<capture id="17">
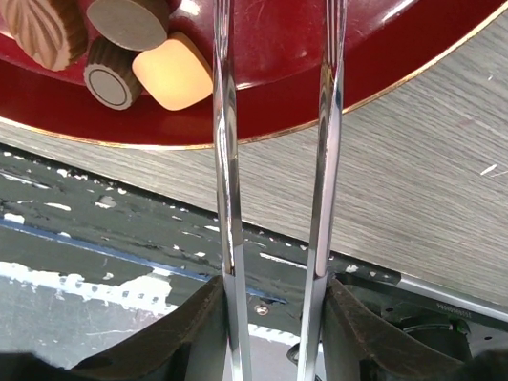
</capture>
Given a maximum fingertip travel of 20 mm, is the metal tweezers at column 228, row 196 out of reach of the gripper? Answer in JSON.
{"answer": true}

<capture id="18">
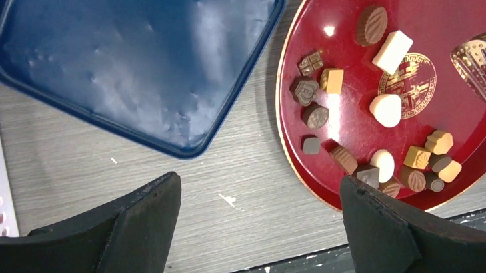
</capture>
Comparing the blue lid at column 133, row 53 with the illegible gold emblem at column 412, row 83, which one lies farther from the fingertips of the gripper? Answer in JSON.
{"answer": "illegible gold emblem"}

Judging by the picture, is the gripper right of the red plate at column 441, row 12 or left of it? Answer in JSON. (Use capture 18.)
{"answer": "left"}

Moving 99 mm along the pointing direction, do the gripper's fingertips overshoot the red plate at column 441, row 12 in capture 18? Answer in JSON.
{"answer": false}

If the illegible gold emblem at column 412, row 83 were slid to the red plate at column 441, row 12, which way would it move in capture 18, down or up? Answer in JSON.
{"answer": "up"}

